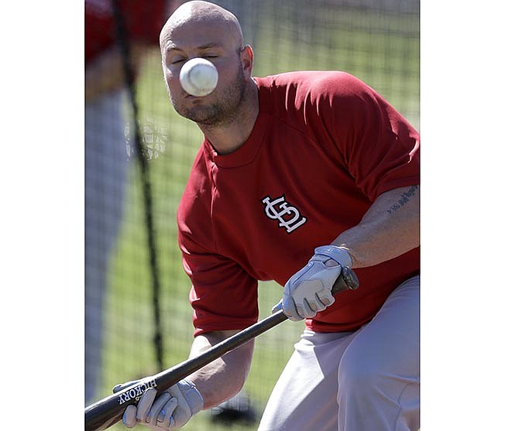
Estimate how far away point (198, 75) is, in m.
14.660
